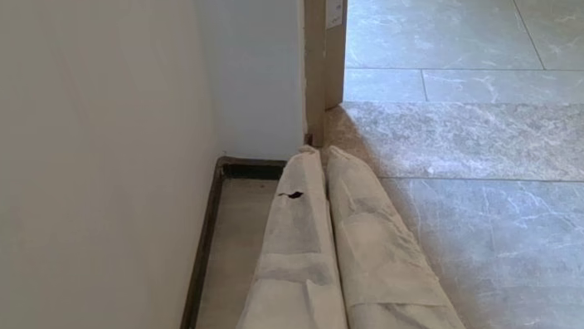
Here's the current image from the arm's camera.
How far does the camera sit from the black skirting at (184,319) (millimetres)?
814 millimetres

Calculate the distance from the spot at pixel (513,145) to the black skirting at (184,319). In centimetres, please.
76.2 centimetres

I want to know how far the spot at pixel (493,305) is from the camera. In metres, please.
0.873 metres

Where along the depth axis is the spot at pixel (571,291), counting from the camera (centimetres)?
88.8 centimetres

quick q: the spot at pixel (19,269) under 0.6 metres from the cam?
Yes

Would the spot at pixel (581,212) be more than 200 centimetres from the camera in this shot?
No

